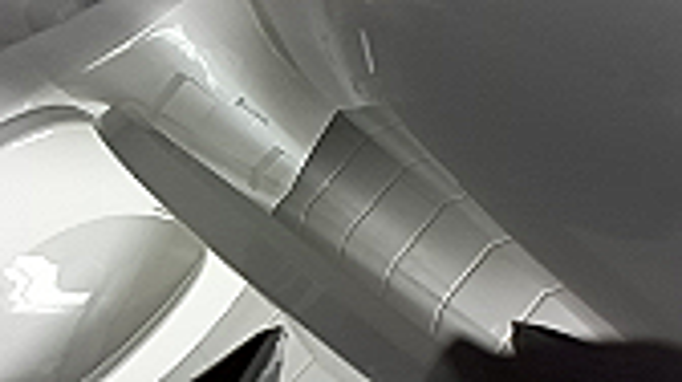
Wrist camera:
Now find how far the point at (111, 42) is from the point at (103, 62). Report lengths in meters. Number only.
0.015
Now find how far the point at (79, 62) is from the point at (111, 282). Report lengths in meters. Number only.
0.234
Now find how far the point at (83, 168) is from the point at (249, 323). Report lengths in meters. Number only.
0.356
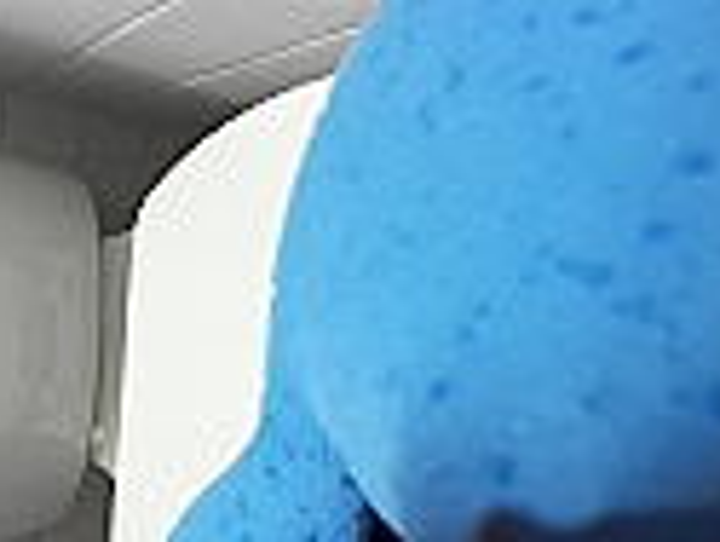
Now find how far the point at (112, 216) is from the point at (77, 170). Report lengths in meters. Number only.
0.065
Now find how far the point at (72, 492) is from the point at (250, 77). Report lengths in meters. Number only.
0.419
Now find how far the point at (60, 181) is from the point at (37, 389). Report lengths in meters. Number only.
0.192
